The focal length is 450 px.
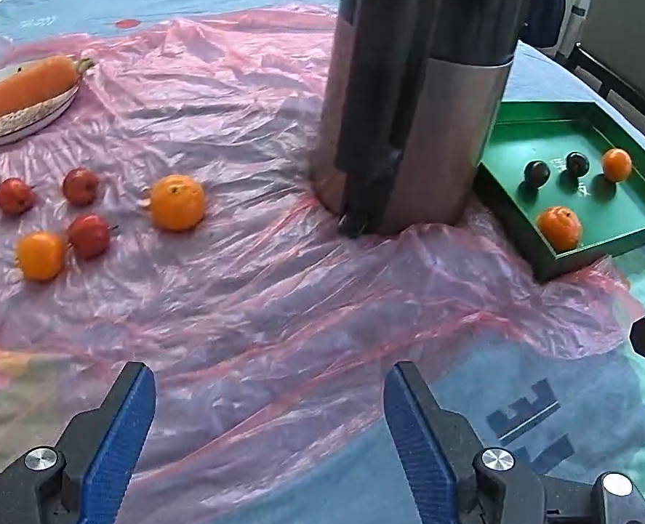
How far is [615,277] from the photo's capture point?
35.3cm

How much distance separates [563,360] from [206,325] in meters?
0.26

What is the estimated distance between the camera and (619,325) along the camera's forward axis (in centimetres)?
30.4

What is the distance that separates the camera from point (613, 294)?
0.32 meters

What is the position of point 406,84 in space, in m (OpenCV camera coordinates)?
(0.055, -0.111, 0.264)

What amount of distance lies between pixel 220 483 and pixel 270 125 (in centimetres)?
31.6

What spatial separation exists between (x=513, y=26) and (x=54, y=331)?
14.50 inches

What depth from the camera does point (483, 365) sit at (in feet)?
0.93

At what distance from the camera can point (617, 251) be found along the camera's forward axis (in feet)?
1.21

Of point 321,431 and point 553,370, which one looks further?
point 553,370

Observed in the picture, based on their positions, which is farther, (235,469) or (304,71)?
(304,71)

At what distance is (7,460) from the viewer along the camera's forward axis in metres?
0.20

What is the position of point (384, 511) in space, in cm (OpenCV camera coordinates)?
(3.8, 13.7, 21.8)

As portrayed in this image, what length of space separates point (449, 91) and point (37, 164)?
1.204ft

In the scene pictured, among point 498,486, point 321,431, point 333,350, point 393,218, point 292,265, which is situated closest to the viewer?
point 498,486

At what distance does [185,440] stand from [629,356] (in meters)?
0.33

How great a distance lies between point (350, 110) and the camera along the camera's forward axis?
23.2 cm

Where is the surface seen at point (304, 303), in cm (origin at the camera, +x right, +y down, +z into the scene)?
(-1.2, 2.7, 29.5)

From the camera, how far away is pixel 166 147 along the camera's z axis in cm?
37.4

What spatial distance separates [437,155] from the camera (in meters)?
0.31

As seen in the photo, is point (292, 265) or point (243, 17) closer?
point (292, 265)

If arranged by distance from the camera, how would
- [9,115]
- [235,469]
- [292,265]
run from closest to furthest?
[235,469], [292,265], [9,115]

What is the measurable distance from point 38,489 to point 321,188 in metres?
0.35
